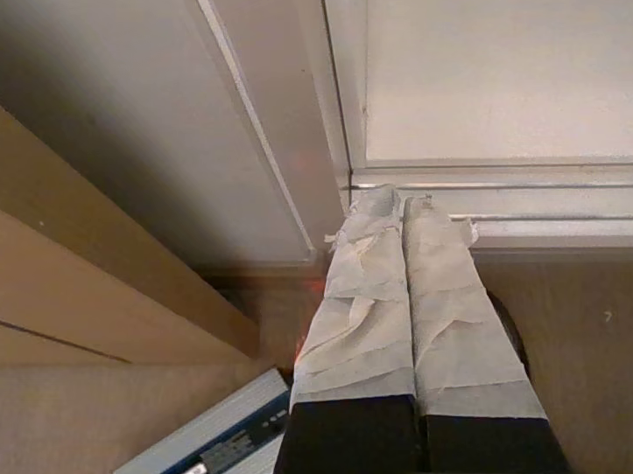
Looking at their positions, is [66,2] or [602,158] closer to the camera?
[66,2]

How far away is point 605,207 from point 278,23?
513 mm

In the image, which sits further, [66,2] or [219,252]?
[219,252]

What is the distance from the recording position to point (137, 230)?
39.2cm

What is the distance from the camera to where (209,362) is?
0.715 metres

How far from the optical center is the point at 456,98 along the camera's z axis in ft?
2.407

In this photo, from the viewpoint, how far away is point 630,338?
2.234 feet

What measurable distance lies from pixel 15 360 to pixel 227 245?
0.311m

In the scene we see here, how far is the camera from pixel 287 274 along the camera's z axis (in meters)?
0.728

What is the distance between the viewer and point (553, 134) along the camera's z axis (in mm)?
703

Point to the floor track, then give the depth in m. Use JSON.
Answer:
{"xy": [620, 199], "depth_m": 0.672}

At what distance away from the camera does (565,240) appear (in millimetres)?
673

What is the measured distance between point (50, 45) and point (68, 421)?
0.556 meters

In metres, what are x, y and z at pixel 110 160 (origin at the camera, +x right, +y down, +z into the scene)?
(-0.162, -0.061, 0.457)

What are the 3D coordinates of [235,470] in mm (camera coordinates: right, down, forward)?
(-88, 258, 635)

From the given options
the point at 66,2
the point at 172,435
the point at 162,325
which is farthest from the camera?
the point at 172,435

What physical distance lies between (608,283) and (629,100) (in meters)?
0.236

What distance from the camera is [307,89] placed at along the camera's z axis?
1.265ft
